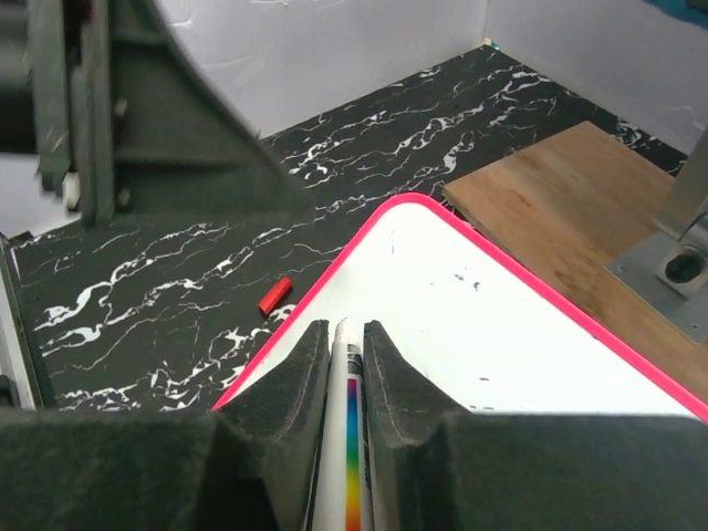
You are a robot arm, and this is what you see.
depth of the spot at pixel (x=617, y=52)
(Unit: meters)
0.588

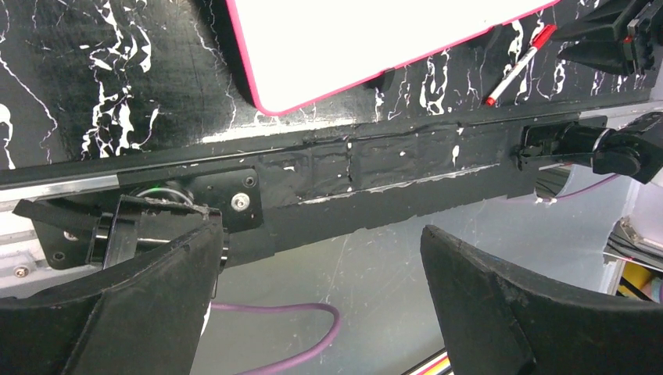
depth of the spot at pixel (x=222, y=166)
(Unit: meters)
0.346

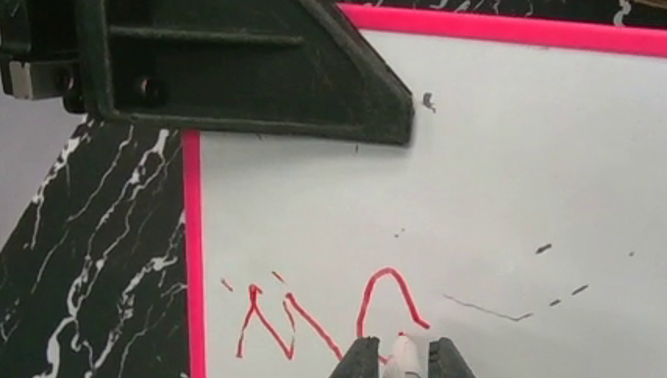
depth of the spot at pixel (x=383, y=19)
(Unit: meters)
0.173

